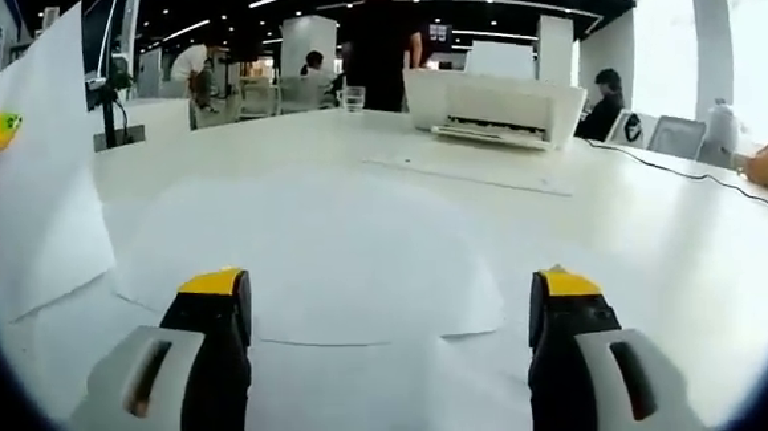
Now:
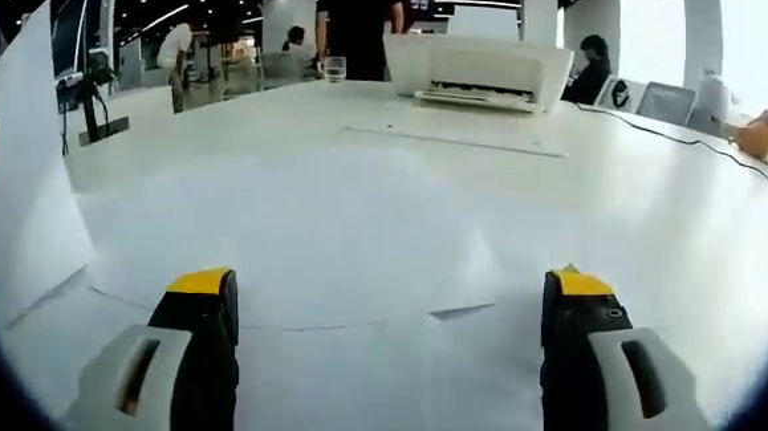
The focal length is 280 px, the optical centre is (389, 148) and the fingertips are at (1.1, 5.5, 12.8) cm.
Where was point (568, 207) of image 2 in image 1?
[572, 243]
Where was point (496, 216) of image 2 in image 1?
[503, 251]
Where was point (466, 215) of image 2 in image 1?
[475, 249]
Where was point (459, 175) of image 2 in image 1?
[472, 211]
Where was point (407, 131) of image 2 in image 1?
[424, 167]
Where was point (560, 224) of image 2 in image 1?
[563, 259]
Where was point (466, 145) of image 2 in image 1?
[479, 182]
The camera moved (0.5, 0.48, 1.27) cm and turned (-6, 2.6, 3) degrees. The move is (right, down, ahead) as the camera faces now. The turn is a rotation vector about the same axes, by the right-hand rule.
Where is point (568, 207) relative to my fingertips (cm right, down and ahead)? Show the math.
Same point in image 1: (572, 243)
Lens distortion: too large to triangulate
Depth: about 17.8 cm
Right of the camera: about 13.6 cm
Down from the camera: about 4.5 cm
From the fingertips = (right, down, depth) - fingertips = (13.6, 4.5, 17.8) - (1.1, 5.5, 12.8) = (12.5, -1.0, 5.0) cm
Between the fingers? no
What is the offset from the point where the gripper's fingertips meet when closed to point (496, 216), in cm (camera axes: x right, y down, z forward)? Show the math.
Same point in image 1: (503, 251)
Lens distortion: too large to triangulate
Depth: about 17.3 cm
Right of the camera: about 7.1 cm
Down from the camera: about 4.5 cm
From the fingertips = (right, down, depth) - fingertips = (7.1, 4.5, 17.3) - (1.1, 5.5, 12.8) = (6.0, -1.0, 4.5) cm
Between the fingers? no
